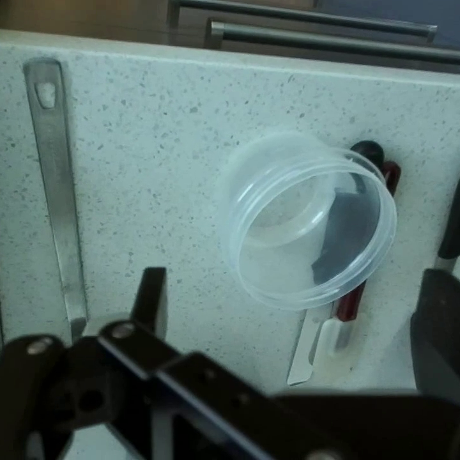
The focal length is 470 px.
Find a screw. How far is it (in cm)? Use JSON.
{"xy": [125, 328], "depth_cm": 11.5}
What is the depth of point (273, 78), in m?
0.308
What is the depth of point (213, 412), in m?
0.081
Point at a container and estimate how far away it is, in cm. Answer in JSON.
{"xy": [307, 222], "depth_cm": 37.7}
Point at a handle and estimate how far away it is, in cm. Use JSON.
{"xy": [222, 30], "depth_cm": 35.3}
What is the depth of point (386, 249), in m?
0.312
